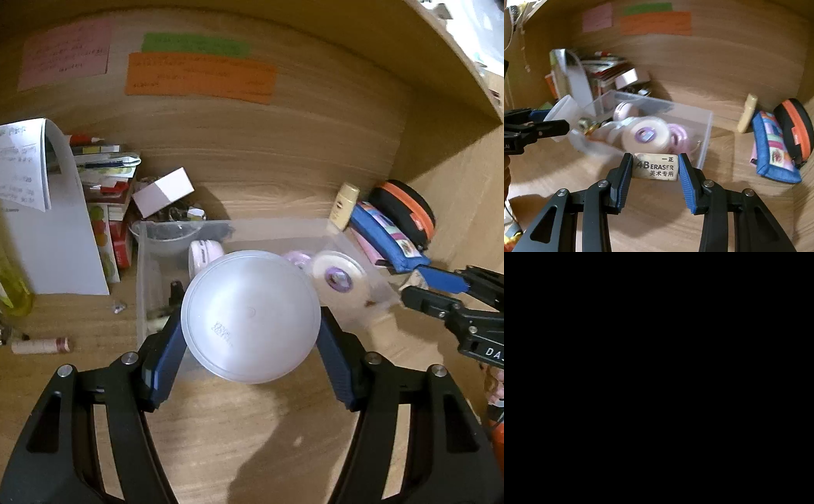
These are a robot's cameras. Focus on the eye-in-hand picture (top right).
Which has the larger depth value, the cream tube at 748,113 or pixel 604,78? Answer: pixel 604,78
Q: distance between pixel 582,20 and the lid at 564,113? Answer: 0.447 metres
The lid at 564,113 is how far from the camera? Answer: 0.142 metres
